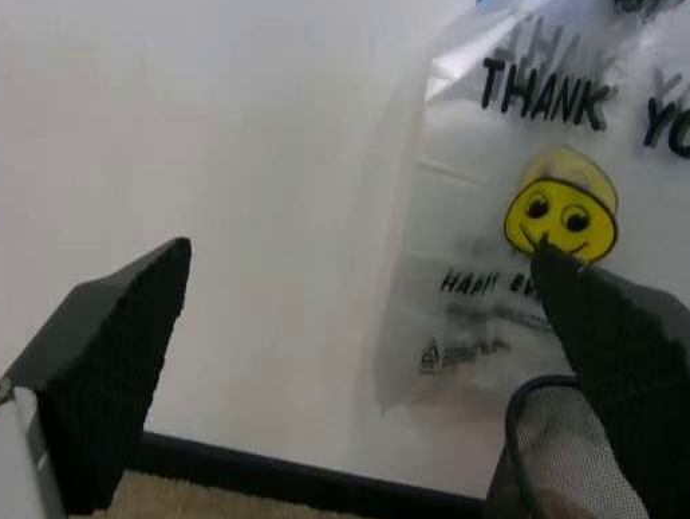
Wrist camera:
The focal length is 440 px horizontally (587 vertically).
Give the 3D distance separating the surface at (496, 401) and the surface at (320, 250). 25.3 cm.
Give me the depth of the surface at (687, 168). 39.7 cm.
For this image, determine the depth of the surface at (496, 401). 52.1 cm.
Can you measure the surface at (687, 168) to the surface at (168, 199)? 47.8 cm.
